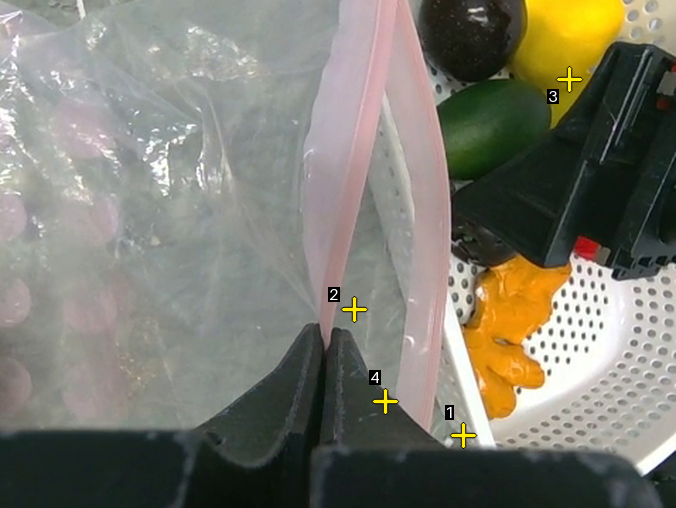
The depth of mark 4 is 3.7in.
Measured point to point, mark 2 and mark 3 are 8.2in apart.
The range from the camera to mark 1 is 14.0in.
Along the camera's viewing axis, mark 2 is 14.0in out.
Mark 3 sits 14.4in from the camera.
